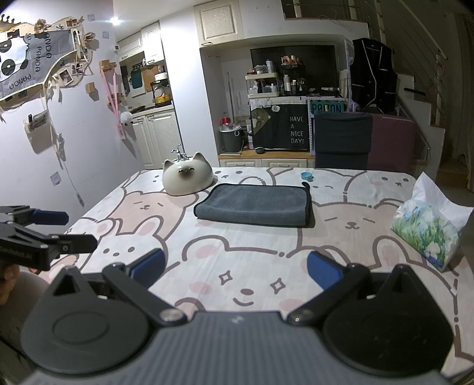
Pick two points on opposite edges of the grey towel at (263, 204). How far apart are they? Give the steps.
True size ≈ 30.6 cm
Edge pixels: (194, 206), (310, 204)
Size in pixels = √((310 − 194)² + (206 − 204)²) = 116 px
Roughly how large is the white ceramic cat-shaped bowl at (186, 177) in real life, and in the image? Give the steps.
True size ≈ 17.4 cm
Edge pixels: (162, 180), (211, 169)
Size in pixels = √((211 − 162)² + (180 − 169)²) = 50 px
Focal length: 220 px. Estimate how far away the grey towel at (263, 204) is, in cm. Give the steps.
Depth = focal length × true size ÷ size in pixels = 220 × 30.6 ÷ 116 = 58.0 cm
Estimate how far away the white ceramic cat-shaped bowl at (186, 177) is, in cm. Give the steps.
Depth = focal length × true size ÷ size in pixels = 220 × 17.4 ÷ 50 = 76.6 cm
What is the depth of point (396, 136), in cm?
154.4
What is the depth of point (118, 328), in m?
0.045
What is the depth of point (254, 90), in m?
2.102
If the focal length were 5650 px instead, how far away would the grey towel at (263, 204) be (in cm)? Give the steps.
Depth = focal length × true size ÷ size in pixels = 5650 × 30.6 ÷ 116 = 1490.4 cm
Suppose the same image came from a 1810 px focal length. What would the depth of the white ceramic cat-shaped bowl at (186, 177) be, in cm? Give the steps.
Depth = focal length × true size ÷ size in pixels = 1810 × 17.4 ÷ 50 = 629.9 cm
